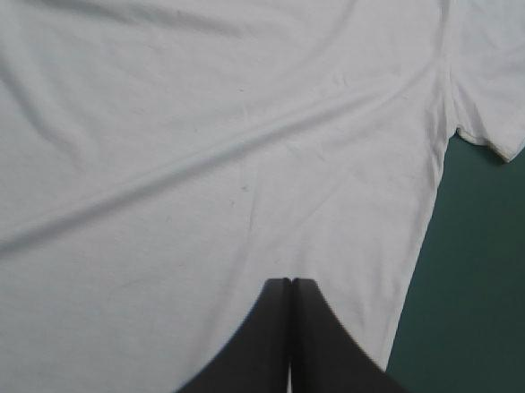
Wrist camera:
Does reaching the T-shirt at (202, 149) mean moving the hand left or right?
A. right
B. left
B
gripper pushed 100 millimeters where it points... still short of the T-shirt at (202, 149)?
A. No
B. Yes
B
